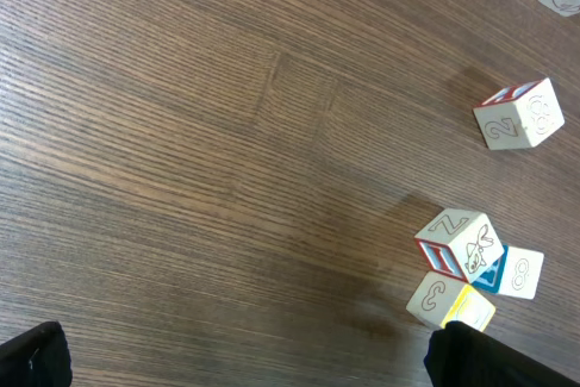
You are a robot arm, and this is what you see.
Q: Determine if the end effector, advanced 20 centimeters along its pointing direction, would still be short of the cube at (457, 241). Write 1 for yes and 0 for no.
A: 0
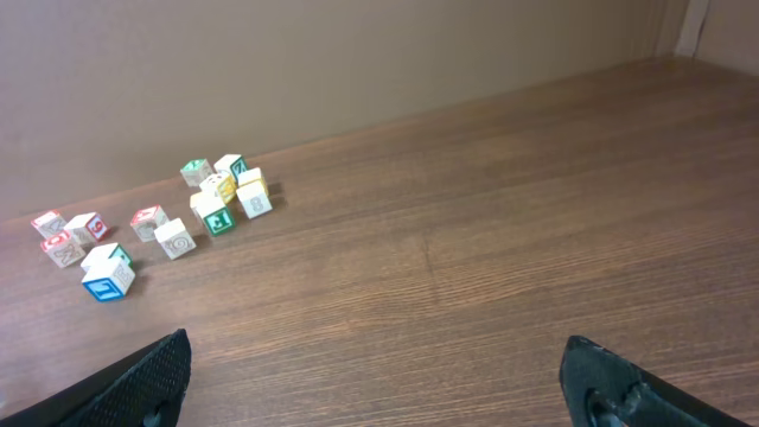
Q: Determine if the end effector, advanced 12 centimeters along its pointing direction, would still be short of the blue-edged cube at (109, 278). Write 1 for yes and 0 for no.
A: 1
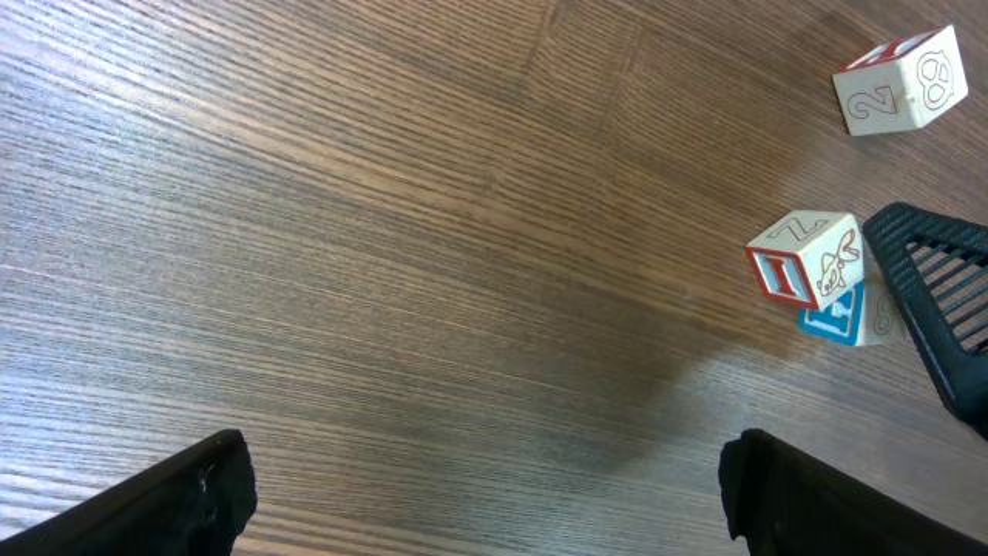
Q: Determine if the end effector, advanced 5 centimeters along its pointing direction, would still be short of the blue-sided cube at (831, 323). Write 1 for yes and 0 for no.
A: 1
